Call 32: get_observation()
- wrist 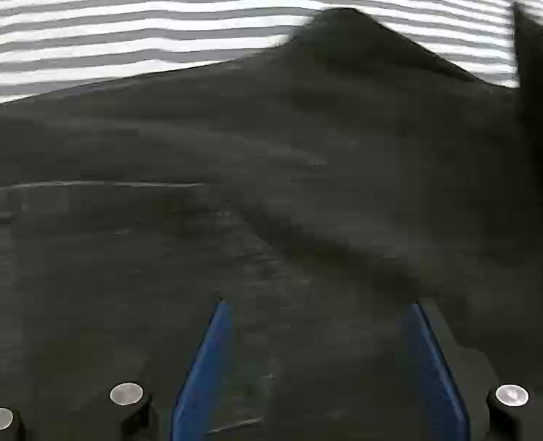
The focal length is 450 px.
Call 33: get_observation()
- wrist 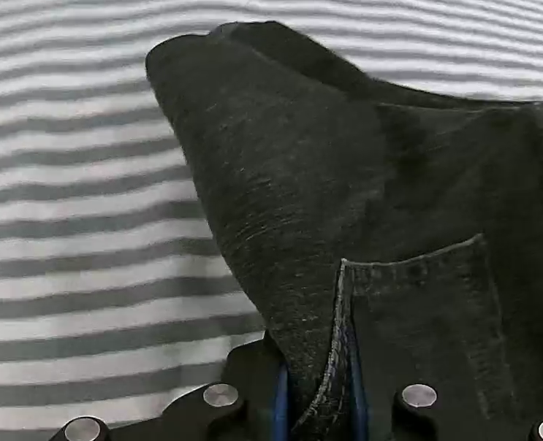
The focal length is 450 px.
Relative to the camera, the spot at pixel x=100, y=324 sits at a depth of 16.4 centimetres.
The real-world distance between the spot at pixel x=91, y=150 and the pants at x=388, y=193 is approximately 13.5 centimetres.
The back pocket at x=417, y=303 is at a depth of 15.8 centimetres.
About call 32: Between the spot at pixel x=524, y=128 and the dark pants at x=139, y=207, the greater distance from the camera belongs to the spot at pixel x=524, y=128.
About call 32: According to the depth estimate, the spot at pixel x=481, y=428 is 6.8 centimetres from the camera.
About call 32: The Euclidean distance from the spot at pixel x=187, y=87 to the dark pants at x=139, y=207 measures 7.5 centimetres.
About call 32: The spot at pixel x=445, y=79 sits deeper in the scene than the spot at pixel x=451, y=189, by 3.9 centimetres.
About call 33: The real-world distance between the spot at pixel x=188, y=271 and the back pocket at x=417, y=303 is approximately 9.1 centimetres.
